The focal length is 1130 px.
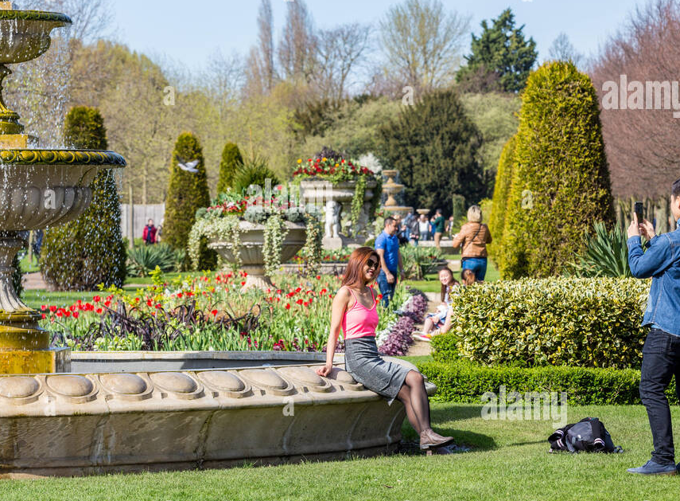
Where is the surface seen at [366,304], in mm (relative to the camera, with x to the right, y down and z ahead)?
(164, 340, 7097)

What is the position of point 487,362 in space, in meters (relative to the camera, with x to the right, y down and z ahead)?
(1.32, 1.00, 10.19)

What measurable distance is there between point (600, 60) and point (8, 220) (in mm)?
47998

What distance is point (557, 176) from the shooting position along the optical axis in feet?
53.0

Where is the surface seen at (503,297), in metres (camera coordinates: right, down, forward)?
(1.44, 0.41, 10.03)

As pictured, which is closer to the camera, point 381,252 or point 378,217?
point 381,252

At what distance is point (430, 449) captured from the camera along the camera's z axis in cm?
715

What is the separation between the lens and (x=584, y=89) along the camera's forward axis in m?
16.3

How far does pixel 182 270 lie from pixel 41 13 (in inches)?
841

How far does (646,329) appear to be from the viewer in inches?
394

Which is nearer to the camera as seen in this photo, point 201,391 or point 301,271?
point 201,391

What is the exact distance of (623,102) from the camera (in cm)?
4170

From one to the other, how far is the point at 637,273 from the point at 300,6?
181 feet

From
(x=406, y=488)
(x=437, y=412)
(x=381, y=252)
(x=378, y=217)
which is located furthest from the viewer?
(x=378, y=217)

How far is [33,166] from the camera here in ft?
23.6

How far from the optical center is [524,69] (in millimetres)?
67377

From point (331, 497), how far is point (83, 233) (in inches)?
694

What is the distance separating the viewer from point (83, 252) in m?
22.5

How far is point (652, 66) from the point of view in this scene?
1350 inches

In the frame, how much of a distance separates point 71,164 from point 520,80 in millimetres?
61157

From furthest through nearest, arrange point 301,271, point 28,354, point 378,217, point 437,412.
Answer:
1. point 378,217
2. point 301,271
3. point 437,412
4. point 28,354

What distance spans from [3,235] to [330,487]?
3160 mm

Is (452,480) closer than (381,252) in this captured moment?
Yes
